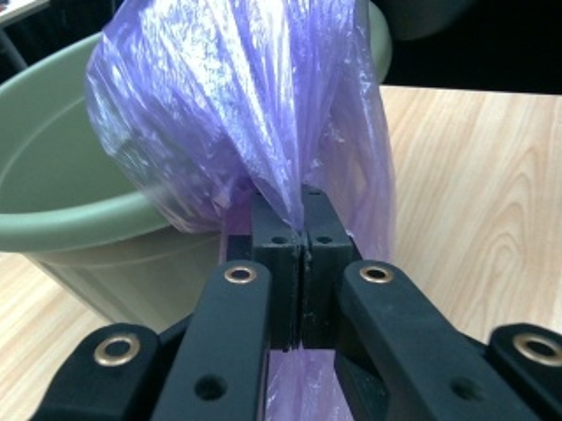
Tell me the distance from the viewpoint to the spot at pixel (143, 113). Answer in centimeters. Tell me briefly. Roughly 9.9 centimetres.
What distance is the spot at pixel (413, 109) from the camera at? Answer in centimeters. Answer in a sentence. The depth is 46.4 centimetres.
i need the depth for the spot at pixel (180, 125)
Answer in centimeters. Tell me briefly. About 9.7 centimetres.
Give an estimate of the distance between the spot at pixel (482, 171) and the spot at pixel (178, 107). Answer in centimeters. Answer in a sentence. My estimate is 34.3 centimetres.
